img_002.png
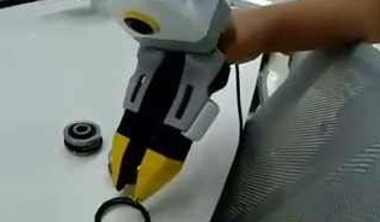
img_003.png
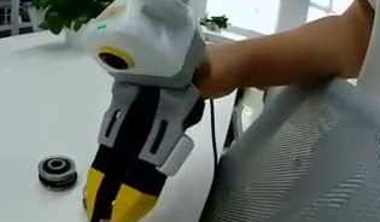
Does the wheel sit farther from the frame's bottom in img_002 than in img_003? yes
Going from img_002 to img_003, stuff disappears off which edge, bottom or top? bottom
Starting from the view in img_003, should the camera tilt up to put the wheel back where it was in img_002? no
